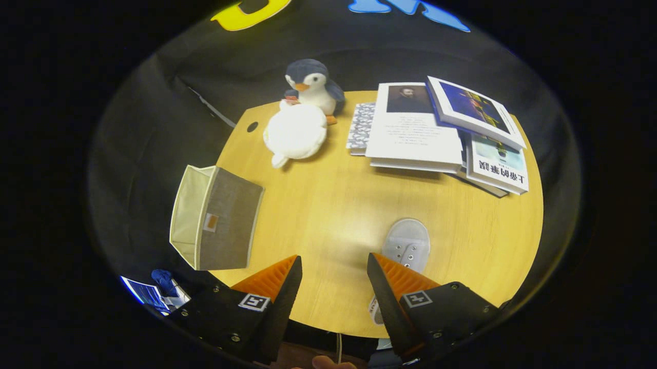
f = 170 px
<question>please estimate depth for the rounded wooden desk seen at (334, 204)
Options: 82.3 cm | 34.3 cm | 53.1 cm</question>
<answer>34.3 cm</answer>
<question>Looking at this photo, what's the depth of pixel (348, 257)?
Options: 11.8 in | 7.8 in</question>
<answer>11.8 in</answer>
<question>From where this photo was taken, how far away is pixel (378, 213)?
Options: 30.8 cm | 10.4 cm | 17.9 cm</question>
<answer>30.8 cm</answer>
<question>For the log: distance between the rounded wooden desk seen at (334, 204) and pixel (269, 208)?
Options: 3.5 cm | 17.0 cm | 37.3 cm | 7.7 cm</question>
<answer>17.0 cm</answer>
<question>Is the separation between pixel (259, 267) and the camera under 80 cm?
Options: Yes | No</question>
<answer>Yes</answer>
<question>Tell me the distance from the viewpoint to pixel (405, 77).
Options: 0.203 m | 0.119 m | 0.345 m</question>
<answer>0.345 m</answer>
